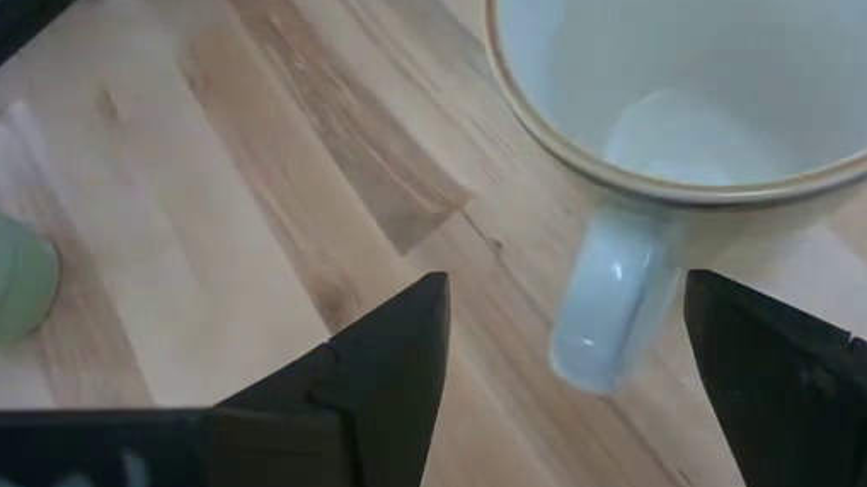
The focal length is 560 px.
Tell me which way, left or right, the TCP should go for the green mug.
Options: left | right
left
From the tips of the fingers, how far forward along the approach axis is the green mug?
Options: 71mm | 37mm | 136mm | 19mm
136mm
